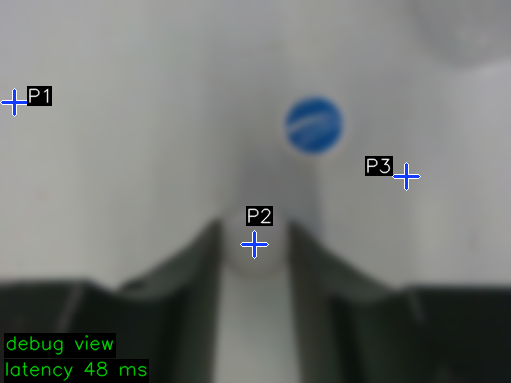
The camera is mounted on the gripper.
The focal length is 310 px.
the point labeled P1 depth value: 18.4 cm.
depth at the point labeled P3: 14.5 cm.
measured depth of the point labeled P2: 13.7 cm.
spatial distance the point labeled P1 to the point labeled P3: 22.4 cm.
